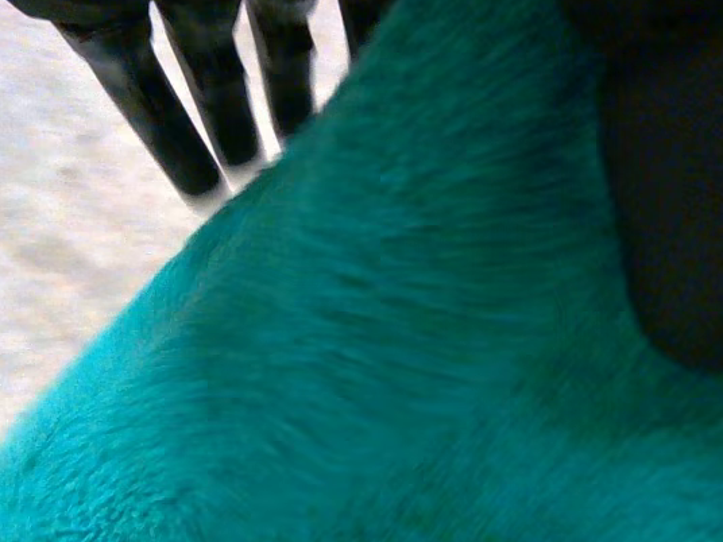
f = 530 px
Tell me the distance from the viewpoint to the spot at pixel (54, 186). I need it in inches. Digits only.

20.1

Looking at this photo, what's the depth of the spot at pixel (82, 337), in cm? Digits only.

52.2

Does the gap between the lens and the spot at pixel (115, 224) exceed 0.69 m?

No

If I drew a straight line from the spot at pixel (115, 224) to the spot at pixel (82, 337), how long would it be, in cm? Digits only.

11.8

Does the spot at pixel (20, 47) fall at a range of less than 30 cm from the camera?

No

